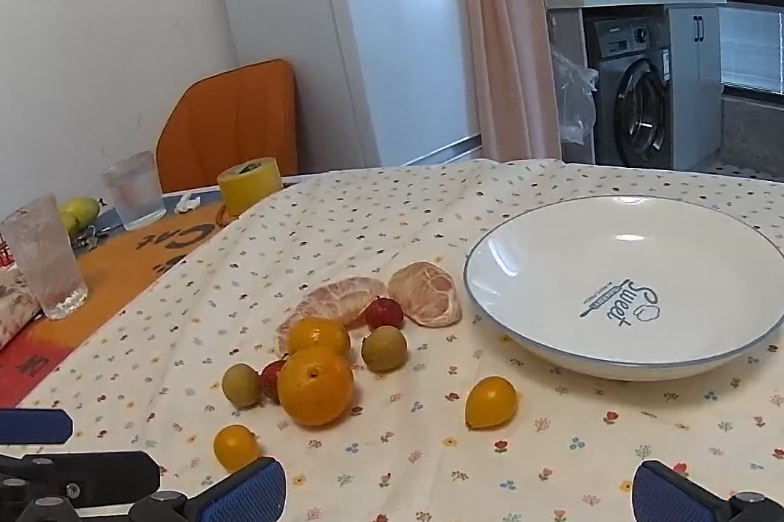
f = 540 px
Input: If the photo were rotated 90 degrees counterclockwise, would the small orange fruit at pixel x=236, y=446 appear below or above the lone fruit at pixel x=490, y=403?
Output: Below
Input: In standard image coordinates, is the x value of the small orange fruit at pixel x=236, y=446 less than half the image width?
Output: Yes
